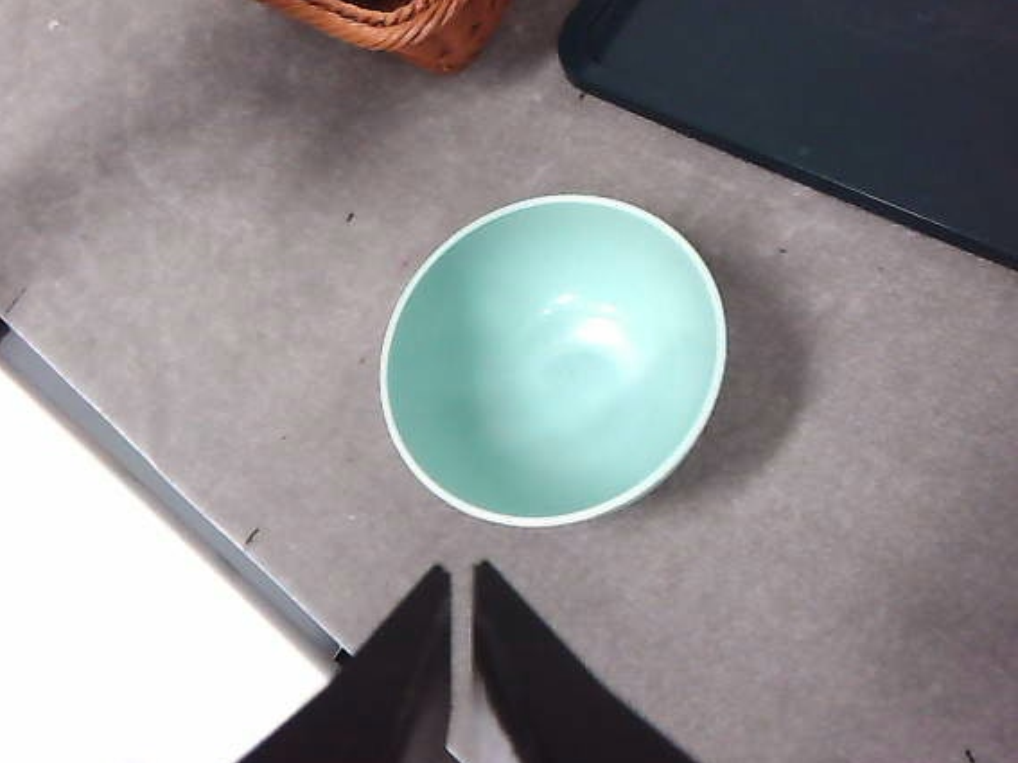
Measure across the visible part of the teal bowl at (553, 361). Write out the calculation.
Physical span ≈ 11.5 cm
Opposite edges: (381, 360), (724, 360)
Apparent span = 724 - 381 = 343 px
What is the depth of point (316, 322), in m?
0.381
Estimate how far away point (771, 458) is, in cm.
29.1
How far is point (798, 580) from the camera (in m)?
0.276
